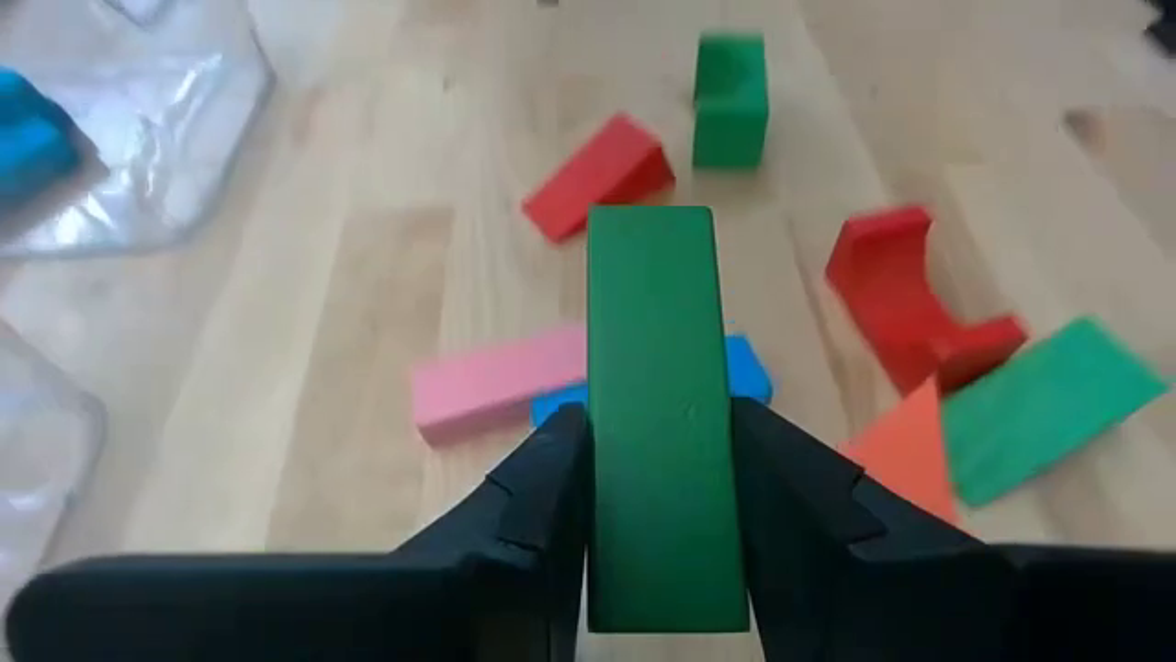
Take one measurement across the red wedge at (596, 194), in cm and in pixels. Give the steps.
True span ≈ 5.9 cm
Edge pixels: (549, 241), (654, 138)
Apparent span = √((654 - 549)² + (241 - 138)²) = 147 px
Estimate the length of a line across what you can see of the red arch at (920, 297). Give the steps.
True span ≈ 6.2 cm
Edge pixels: (867, 214), (972, 378)
Apparent span = √((972 - 867)² + (378 - 214)²) = 195 px
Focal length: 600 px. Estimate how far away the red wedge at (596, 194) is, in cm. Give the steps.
Depth = focal length · true span / apparent span = 600 · 5.9 / 147 = 24.1 cm
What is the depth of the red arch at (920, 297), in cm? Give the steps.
Depth = focal length · true span / apparent span = 600 · 6.2 / 195 = 19.1 cm
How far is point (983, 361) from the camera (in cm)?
18.3
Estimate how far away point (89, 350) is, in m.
0.224
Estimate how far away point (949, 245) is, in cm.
23.1
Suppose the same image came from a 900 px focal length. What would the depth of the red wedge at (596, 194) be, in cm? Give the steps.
Depth = focal length · true span / apparent span = 900 · 5.9 / 147 = 36.1 cm
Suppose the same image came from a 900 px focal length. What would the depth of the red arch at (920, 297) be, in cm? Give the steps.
Depth = focal length · true span / apparent span = 900 · 6.2 / 195 = 28.6 cm
